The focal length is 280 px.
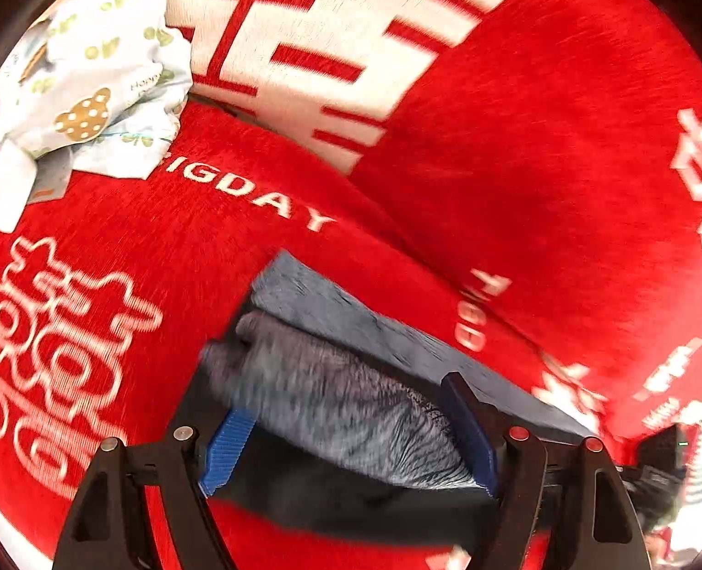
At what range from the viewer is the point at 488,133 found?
15.5 cm

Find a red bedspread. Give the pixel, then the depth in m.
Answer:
(532, 171), 0.159 m

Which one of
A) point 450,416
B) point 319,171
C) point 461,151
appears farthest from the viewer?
point 319,171

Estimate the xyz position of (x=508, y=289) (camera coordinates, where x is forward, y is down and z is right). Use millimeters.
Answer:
(231, 2, 144)

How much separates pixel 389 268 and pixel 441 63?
167mm

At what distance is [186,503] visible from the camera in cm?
4.3

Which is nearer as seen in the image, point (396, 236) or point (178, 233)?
point (178, 233)

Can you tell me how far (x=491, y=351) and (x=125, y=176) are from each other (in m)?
0.360

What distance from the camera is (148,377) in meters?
0.122

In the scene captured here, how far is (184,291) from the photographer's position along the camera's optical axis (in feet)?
0.494

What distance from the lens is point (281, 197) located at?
209 mm

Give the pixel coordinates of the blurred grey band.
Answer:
(340, 400)

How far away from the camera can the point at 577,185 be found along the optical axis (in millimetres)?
149

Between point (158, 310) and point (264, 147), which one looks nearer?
point (158, 310)

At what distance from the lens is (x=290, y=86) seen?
167mm

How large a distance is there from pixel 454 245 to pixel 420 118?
0.109 m

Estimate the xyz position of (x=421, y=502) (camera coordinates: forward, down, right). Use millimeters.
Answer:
(157, 158, 53)

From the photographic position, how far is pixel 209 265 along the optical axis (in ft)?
0.538

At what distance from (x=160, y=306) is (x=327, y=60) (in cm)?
19.1
